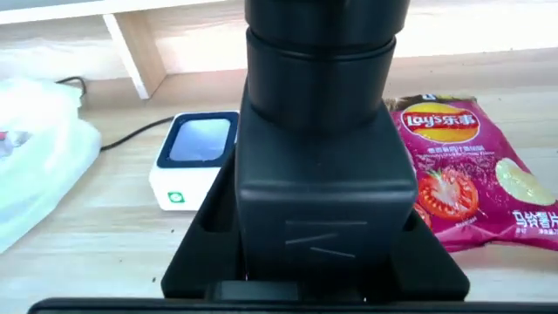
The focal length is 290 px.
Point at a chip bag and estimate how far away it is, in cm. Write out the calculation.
Position in the image: (461, 166)
Edge pixels: (399, 98), (516, 242)
Apparent size = sqrt((516 - 399)^2 + (242 - 98)^2) = 186 px
Physical size: about 18.3 cm
Distance from the camera = focal length * physical size / apparent size = 290 * 18.3 / 186 = 28.5 cm
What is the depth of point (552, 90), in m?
0.41
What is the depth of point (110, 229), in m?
0.30
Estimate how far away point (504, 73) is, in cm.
45.4
